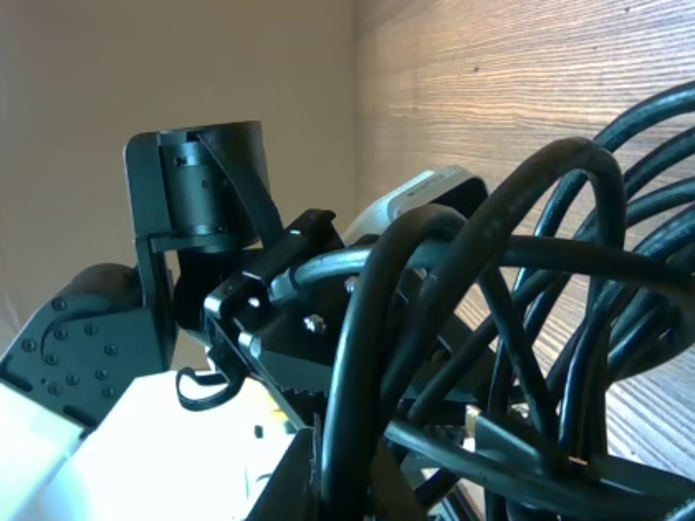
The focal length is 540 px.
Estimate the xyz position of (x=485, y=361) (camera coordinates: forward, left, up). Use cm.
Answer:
(15.6, -4.0, -2.9)

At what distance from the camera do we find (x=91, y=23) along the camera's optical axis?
0.704 m

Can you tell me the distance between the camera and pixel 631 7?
0.260 meters

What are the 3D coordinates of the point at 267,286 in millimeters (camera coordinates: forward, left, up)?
(201, 30, -10)

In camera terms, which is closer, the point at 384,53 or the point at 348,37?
the point at 384,53

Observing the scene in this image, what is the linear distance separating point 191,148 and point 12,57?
621 mm

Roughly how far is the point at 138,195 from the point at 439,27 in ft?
1.112

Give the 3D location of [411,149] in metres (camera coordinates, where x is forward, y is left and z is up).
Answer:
(0.580, -0.068, 0.120)

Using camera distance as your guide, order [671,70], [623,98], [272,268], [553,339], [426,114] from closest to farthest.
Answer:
[272,268] < [671,70] < [623,98] < [553,339] < [426,114]

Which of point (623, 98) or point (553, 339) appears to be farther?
point (553, 339)

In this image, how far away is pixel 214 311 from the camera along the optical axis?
195 millimetres

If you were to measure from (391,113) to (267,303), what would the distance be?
18.82 inches

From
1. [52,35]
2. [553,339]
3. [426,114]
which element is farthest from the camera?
[52,35]

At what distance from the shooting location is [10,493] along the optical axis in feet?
0.888

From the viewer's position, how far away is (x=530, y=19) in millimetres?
343

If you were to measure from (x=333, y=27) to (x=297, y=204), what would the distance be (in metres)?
0.259

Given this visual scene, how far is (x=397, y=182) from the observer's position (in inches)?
24.68

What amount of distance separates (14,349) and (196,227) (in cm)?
10.4

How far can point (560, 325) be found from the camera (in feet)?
1.120

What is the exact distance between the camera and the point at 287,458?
3.10 inches

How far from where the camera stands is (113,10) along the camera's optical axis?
2.309 feet

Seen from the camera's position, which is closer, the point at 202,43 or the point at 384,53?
the point at 384,53

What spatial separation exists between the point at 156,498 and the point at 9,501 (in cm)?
268.5
